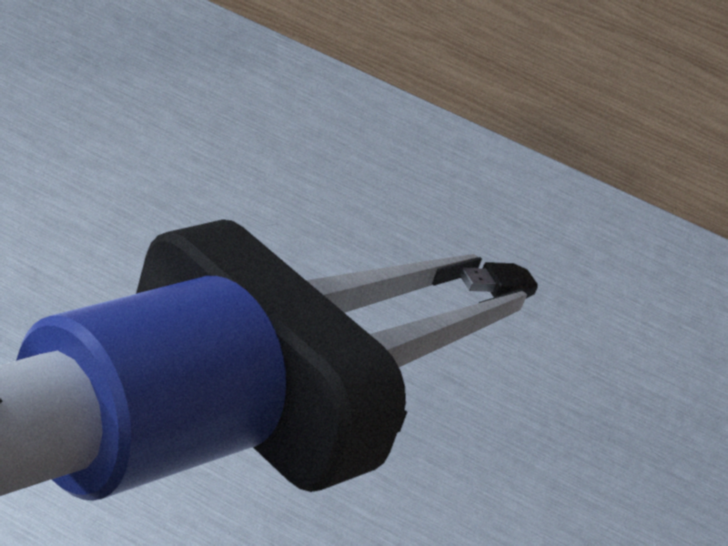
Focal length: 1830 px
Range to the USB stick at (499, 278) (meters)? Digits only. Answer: 0.797
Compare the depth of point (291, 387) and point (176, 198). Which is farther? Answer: point (176, 198)
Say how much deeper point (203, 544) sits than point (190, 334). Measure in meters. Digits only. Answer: 0.341
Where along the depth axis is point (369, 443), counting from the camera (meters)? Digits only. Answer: 0.676
